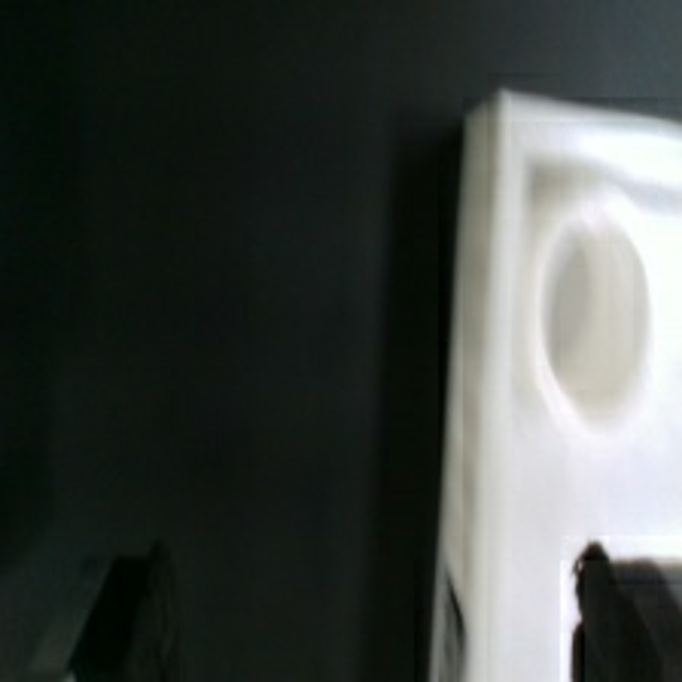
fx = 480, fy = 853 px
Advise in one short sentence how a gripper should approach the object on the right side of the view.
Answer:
Close in slowly with the jaws open and grip it by a flat side edge, taking care not to knock it.
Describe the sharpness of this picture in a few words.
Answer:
Soft and blurry, with little fine detail.
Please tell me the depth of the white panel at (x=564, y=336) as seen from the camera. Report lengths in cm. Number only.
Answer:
14.3
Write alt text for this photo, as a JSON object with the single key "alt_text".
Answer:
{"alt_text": "Blurry close-up of a white object with a round recess, against a dark background, with dark gripper tips at the bottom edge."}
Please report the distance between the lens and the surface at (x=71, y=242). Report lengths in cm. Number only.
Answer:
13.9
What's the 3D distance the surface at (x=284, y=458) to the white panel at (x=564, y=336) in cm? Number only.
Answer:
8.6
